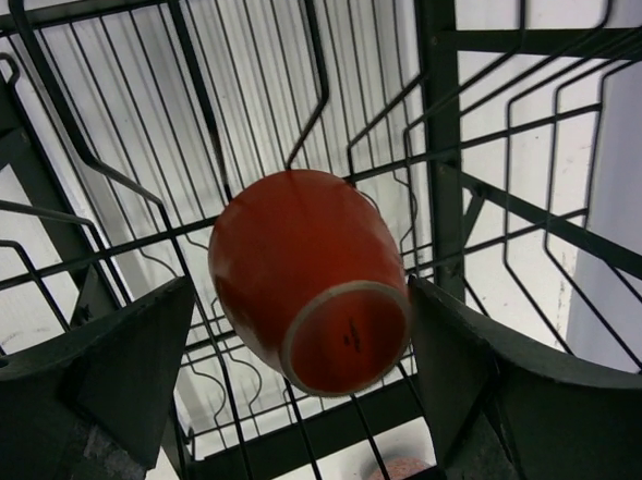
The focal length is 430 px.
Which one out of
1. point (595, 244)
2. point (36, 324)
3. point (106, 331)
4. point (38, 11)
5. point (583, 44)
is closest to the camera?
point (106, 331)

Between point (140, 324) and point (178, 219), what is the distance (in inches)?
8.84

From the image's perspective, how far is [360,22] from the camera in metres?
0.296

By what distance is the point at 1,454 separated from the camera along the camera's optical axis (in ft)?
0.191

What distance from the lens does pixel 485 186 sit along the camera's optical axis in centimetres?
28.5

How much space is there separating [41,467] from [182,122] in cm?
25.7

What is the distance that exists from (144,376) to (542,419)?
0.090m

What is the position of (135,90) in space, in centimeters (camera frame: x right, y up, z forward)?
(-12.1, 9.7, 27.5)

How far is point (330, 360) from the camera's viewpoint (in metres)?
0.112

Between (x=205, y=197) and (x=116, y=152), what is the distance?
6.7 centimetres

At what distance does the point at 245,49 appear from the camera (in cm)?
28.3

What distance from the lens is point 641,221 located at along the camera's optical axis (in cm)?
44.4

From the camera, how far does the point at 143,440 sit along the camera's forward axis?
0.107 meters

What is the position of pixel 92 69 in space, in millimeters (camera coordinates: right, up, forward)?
(-143, 107, 263)

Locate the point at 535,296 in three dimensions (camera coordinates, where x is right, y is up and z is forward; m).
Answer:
(0.254, -0.067, 0.501)

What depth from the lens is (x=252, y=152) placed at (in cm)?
31.3

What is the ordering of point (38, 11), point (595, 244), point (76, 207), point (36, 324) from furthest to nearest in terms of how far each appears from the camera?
point (36, 324) > point (76, 207) > point (38, 11) > point (595, 244)

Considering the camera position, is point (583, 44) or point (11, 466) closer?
point (11, 466)

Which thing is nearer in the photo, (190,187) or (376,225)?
(376,225)

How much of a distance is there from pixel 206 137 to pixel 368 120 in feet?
0.403

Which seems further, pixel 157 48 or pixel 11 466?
pixel 157 48

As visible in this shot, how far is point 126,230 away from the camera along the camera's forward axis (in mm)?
310

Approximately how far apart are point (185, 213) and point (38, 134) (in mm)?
108
